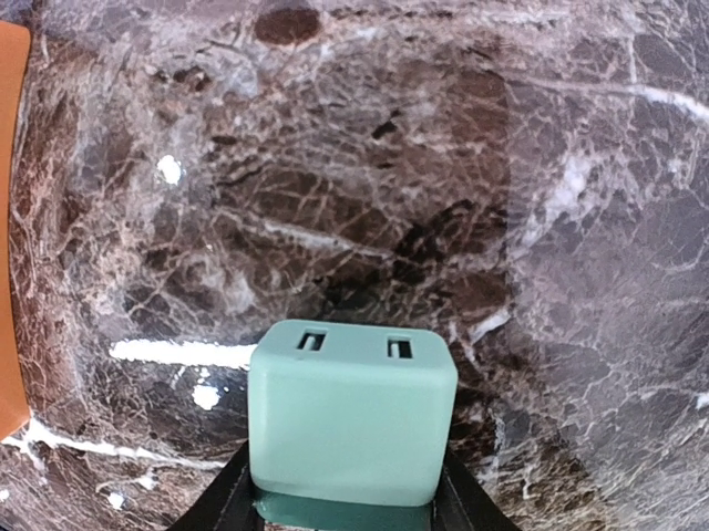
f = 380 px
camera-to-spot at pixel (30, 96) distance: 8.6 centimeters.
camera-to-spot at pixel (288, 124) distance: 8.1 centimeters.
camera-to-spot at pixel (429, 294) distance: 8.6 centimeters.
camera-to-spot at pixel (144, 312) distance: 9.5 centimeters.
camera-to-spot at pixel (175, 383) distance: 9.9 centimeters.
camera-to-spot at pixel (442, 123) distance: 7.8 centimeters.
the spot at pixel (664, 155) distance to camera: 7.1 centimeters.
Distance (the spot at pixel (442, 123), the spot at pixel (30, 96)): 12.7 centimeters.
